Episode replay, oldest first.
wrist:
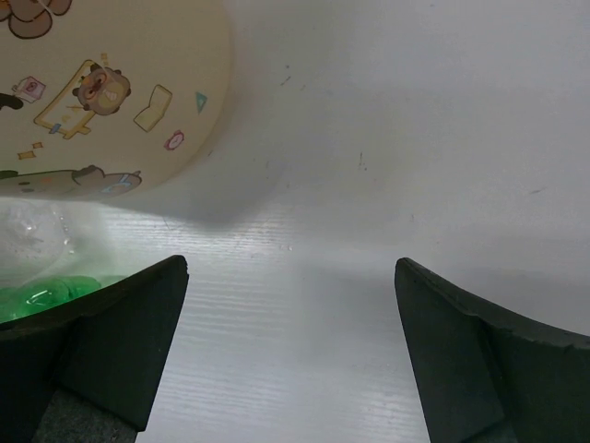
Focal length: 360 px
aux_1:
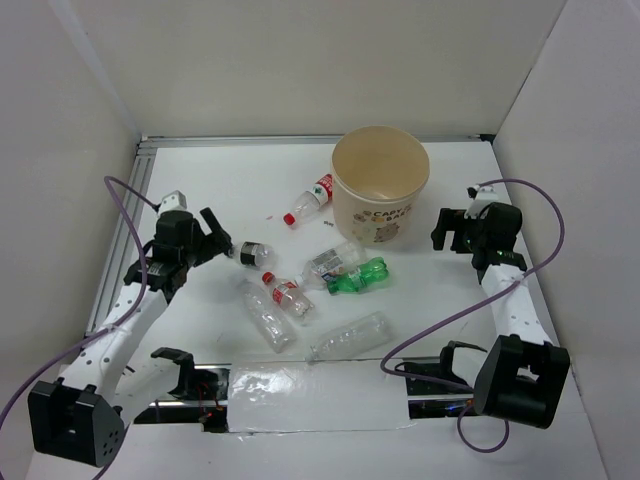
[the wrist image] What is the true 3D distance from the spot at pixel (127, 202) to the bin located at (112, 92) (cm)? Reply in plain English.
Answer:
Estimated: 14.6 cm.
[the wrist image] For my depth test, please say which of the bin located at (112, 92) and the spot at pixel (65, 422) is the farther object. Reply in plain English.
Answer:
The bin located at (112, 92) lies farther out.
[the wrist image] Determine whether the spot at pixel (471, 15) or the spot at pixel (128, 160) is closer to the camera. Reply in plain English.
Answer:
The spot at pixel (128, 160) is closest.
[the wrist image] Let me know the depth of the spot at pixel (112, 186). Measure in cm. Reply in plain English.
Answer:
23.5 cm, roughly.
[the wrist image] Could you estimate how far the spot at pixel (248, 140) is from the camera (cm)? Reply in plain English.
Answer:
The depth is 27.9 cm.
